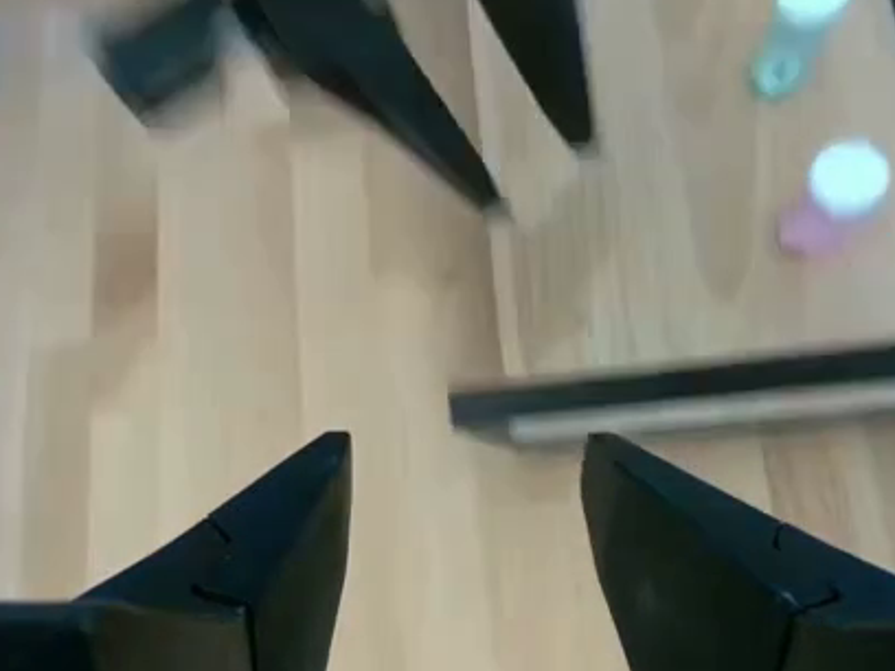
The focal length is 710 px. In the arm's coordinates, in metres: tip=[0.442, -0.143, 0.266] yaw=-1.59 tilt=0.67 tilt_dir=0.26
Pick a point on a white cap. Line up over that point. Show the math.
White cap: pixel (850, 172)
Going straight down, the gripper lands at: (539, 541)
Error right in the image: about 0.127 m
Error up in the image: about 0.125 m
Image right, in the arm's axes = (cos(yaw), sin(yaw)) = (cos(-1.59), sin(-1.59)) = (-0.019, -1.000)
Image up, in the arm's axes = (-sin(yaw), cos(yaw)) = (1.000, -0.019)
Move = error right * image right + error up * image up = 0.127 * (-0.019, -1.000) + 0.125 * (1.000, -0.019) = (0.123, -0.129) m
New position = tip + move = (0.442, -0.143) + (0.123, -0.129) = (0.565, -0.272) m
Distance to move = sqrt(0.123^2 + (-0.129)^2) = 0.178 m
Lined up to begin with (within 0.02 m)? 0.178 >= 0.02, so no
